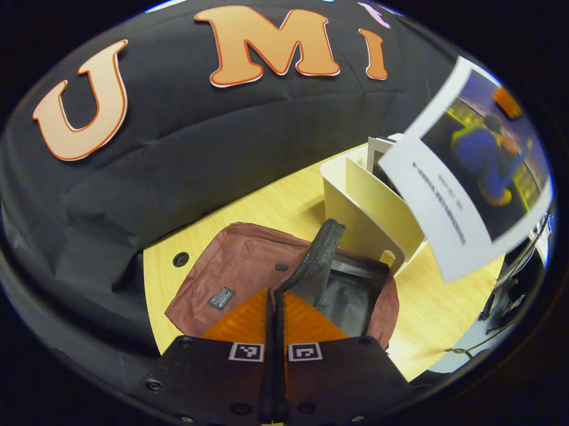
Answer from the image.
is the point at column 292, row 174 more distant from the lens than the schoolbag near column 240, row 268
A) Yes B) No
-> A)
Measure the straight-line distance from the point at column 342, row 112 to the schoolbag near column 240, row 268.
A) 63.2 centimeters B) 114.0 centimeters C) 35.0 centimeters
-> A)
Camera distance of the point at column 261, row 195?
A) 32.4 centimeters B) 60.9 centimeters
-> B)
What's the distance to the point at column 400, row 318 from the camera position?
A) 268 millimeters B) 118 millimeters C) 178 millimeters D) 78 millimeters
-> A)
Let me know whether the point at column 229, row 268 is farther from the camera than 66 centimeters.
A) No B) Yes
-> A)
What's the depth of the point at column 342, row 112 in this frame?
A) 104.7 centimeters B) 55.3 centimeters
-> B)
